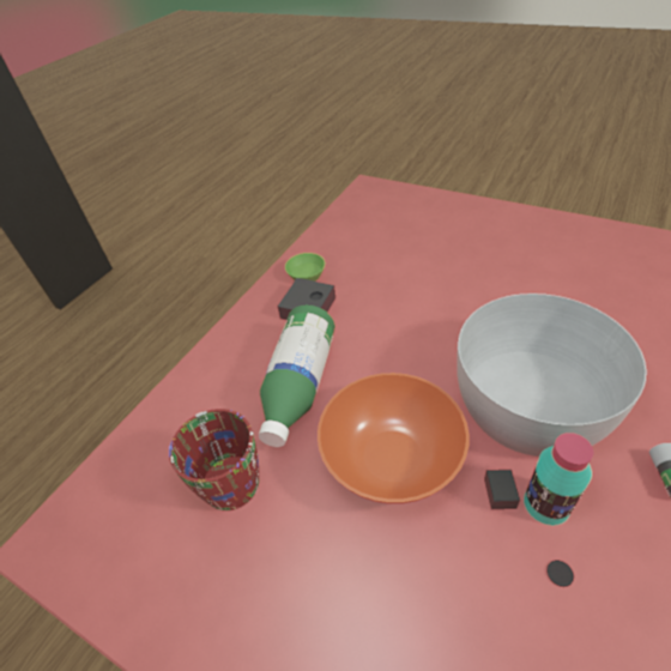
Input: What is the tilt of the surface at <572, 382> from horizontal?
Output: 0 deg
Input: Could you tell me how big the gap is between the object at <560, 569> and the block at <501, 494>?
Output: 5 centimeters
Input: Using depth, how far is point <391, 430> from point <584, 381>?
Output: 24 centimeters
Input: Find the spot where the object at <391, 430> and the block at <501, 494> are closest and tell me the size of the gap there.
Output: 3 centimeters
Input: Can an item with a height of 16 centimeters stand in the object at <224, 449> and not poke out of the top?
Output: no
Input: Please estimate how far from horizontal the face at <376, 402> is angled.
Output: 53 deg
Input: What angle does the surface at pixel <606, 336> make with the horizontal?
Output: 87 deg
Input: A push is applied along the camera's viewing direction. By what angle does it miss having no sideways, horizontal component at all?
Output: 44 deg
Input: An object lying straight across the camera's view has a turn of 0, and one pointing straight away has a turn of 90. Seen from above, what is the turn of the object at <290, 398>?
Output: 78 deg
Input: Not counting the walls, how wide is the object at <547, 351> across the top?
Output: 18 centimeters
